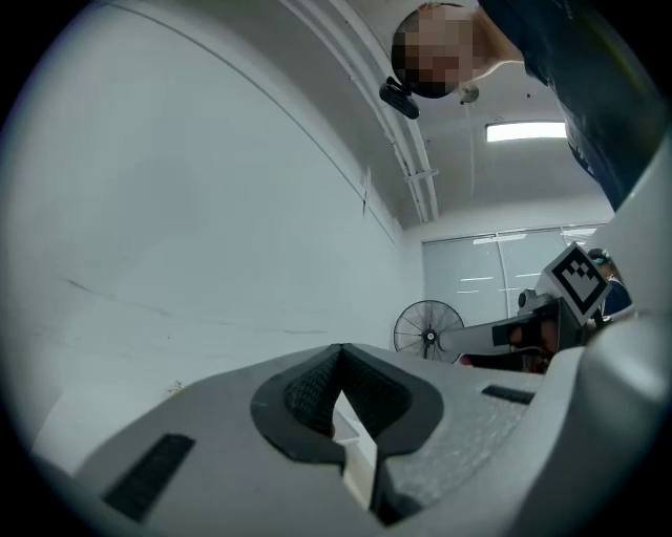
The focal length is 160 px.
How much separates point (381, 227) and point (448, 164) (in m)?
2.04

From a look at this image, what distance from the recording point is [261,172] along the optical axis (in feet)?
1.90

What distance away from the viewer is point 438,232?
220.2cm

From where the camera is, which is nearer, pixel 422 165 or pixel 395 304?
pixel 422 165

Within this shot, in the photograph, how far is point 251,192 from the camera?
21.29 inches

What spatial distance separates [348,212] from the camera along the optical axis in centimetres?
111.9

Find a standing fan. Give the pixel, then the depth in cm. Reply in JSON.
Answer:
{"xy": [429, 330], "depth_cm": 154.7}

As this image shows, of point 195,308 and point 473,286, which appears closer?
point 195,308

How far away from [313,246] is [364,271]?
1.900 ft

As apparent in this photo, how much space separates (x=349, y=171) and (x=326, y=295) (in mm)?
1038

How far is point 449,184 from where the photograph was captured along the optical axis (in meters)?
2.28

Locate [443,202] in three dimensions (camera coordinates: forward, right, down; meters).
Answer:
(2.277, 1.783, -1.087)

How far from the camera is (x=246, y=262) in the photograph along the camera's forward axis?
51.8 cm

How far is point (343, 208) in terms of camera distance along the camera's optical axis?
42.55 inches

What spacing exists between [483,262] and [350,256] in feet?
6.52

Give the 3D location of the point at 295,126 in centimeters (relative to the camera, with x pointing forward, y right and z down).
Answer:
(73.9, -25.0, -83.7)

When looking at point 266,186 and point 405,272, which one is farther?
point 405,272

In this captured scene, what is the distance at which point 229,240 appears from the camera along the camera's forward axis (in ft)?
1.55
